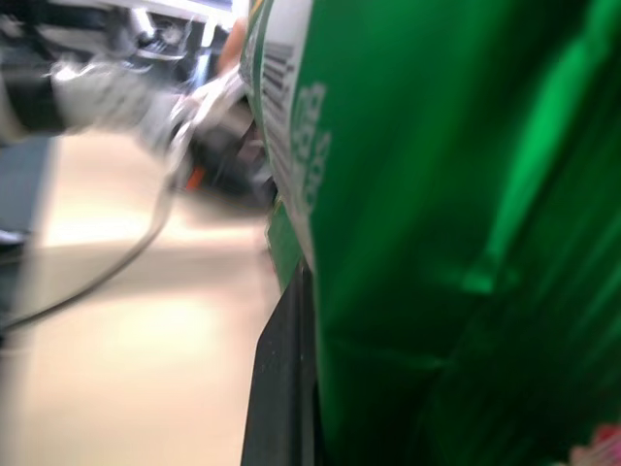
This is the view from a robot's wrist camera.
Estimate the camera's range to pixel <558, 216>. [cm] Format: JSON

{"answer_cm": 5.6}

Figure out whether pixel <295, 340> or pixel <72, 76> is nearer the camera. Format: JSON

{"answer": "pixel <295, 340>"}

Give the depth of pixel <344, 14> relative to the camera. [cm] Format: JSON

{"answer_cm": 6.2}

Work out how far pixel <337, 59> is from the camera's viewpoint. [cm] Format: JSON

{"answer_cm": 6.3}

How far is pixel <398, 272> from where the picture was taken? [cm] Format: JSON

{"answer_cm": 6.1}

